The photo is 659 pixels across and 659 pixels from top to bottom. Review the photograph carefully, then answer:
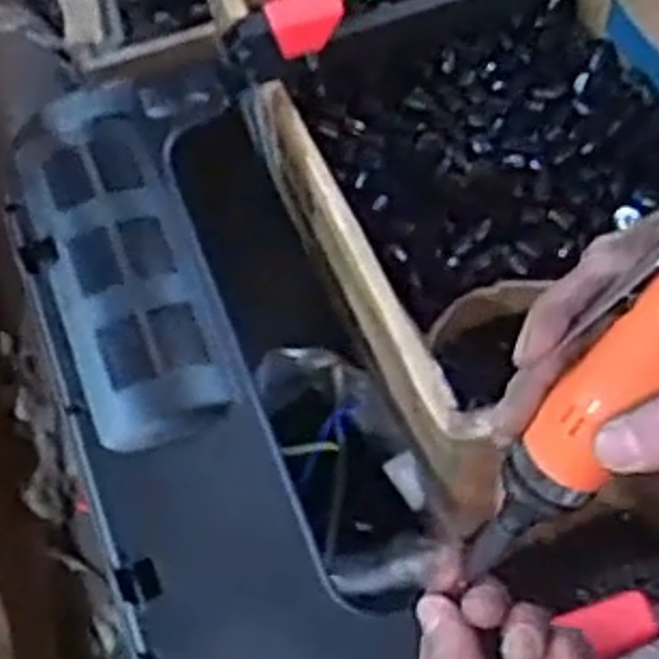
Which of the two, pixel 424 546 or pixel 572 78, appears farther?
pixel 572 78

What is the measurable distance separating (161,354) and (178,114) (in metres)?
0.188

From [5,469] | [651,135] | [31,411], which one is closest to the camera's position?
[31,411]

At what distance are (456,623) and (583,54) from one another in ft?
2.203

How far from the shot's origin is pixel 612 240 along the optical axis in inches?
36.81

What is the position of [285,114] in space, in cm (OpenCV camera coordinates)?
(-3.3, -16.0, 90.3)

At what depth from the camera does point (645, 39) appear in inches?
39.79

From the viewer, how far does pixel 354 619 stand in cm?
64.9

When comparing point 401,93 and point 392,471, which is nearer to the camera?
point 392,471

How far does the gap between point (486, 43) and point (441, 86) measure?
59 mm

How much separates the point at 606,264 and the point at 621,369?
4.2cm

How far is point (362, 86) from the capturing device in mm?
1064

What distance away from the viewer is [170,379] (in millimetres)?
719

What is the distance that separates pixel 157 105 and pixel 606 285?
451 millimetres

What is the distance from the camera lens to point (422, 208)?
1.005 m

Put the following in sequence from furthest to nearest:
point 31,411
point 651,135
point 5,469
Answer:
point 651,135
point 5,469
point 31,411

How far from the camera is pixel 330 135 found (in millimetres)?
1043

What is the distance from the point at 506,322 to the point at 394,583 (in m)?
0.225

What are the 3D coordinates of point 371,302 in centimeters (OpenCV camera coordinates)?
(2.9, -1.9, 83.9)

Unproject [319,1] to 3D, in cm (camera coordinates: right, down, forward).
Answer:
(-0.6, -22.8, 84.3)

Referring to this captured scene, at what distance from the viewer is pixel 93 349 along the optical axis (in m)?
0.739

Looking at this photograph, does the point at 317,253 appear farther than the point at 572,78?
No

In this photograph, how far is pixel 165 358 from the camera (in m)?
0.726
